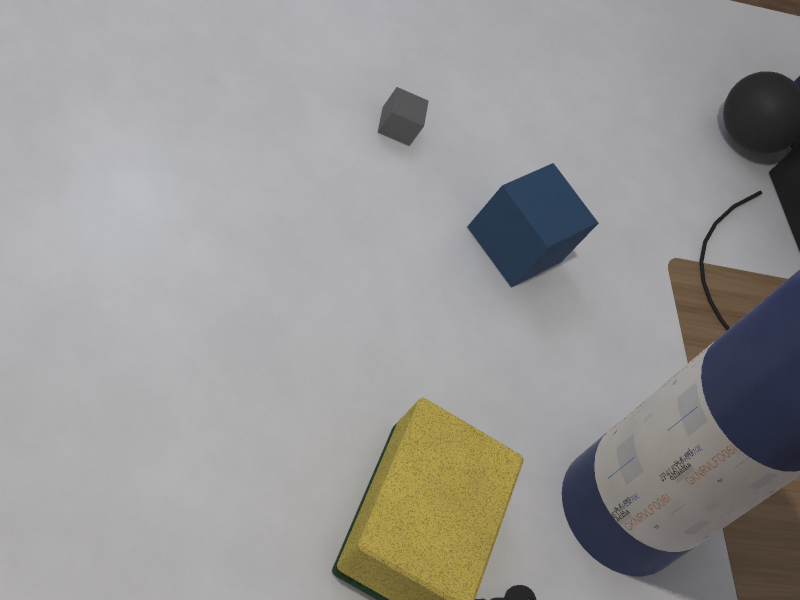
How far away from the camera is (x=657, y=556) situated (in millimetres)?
976

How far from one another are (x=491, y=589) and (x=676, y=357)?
250 mm

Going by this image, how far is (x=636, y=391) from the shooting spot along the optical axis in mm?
1081

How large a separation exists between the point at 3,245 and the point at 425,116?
311mm

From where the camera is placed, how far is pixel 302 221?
1031 mm

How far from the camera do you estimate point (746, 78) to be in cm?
123.4

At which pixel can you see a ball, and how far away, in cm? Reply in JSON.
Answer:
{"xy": [763, 112], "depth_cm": 121.3}

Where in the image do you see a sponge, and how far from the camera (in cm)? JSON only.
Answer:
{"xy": [429, 510], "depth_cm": 91.1}

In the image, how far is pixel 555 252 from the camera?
106.9cm

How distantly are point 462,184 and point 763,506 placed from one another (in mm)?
297

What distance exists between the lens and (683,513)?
931 millimetres

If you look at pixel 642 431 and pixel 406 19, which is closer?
pixel 642 431

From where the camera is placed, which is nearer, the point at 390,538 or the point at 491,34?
the point at 390,538

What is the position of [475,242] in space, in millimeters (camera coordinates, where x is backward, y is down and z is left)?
(-1087, -39, -51)

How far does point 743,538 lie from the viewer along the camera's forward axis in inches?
41.50

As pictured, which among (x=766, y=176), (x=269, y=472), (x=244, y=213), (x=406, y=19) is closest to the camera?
(x=269, y=472)

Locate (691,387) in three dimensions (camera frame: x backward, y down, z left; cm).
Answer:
(-89.9, 4.9, -16.3)

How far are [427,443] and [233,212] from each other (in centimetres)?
19.9

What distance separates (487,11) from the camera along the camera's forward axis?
1.214 metres
